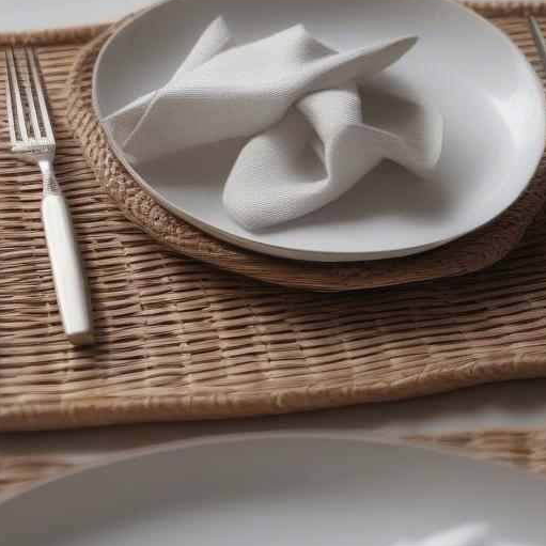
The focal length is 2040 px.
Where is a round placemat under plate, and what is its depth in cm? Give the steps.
Pixel: (298, 269)
Edges: (92, 169), (512, 248)
Apparent size = sqrt((512 - 92)^2 + (248 - 169)^2) = 427 px
Real size: about 21.9 cm
Distance from the camera = focal length * real size / apparent size = 2040 * 21.9 / 427 = 104.6 cm
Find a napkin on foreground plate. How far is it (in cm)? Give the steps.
Pixel: (281, 119)
Edges: (111, 115), (439, 125)
Apparent size = sqrt((439 - 111)^2 + (125 - 115)^2) = 328 px
Real size: about 17.0 cm
Distance from the camera = focal length * real size / apparent size = 2040 * 17.0 / 328 = 105.7 cm
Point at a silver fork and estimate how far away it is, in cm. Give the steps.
Pixel: (52, 197)
Edges: (9, 47), (81, 343)
Apparent size = sqrt((81 - 9)^2 + (343 - 47)^2) = 305 px
Real size: about 16.0 cm
Distance from the camera = focal length * real size / apparent size = 2040 * 16.0 / 305 = 107.0 cm
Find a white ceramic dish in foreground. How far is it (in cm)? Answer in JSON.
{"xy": [346, 22], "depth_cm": 121.9}
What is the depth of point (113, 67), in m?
1.140
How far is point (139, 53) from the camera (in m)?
1.156
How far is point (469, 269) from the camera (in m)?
1.034
